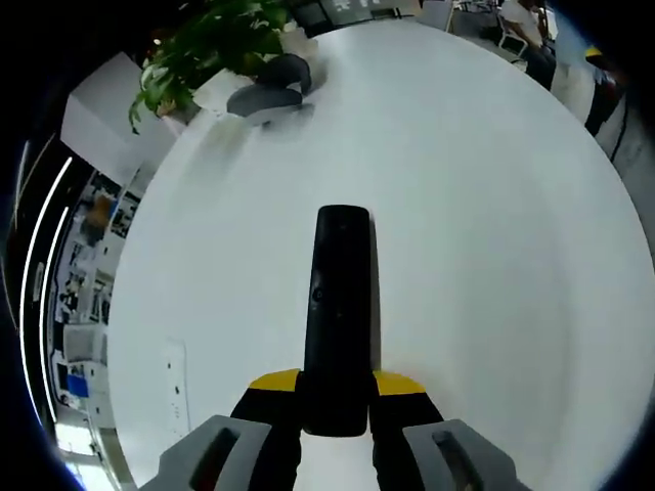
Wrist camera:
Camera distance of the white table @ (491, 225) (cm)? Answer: 12.9
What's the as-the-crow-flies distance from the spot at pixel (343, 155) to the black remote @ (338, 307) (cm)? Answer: 15.4
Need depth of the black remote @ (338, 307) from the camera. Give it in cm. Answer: 12.2
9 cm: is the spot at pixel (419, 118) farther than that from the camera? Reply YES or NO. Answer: YES
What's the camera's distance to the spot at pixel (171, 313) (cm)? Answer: 21.9
